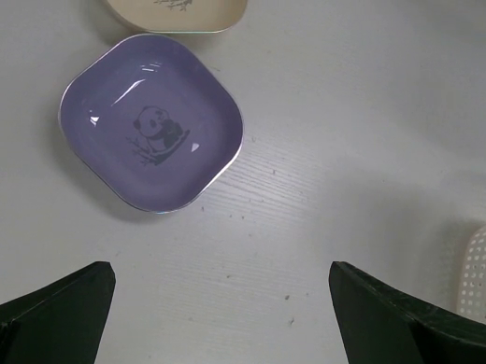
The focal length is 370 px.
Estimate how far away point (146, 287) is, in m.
0.344
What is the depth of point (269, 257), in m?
0.385
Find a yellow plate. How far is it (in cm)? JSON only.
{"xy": [153, 16], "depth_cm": 35.7}
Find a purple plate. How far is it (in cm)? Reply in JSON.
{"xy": [148, 117], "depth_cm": 35.0}
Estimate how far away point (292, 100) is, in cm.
40.3
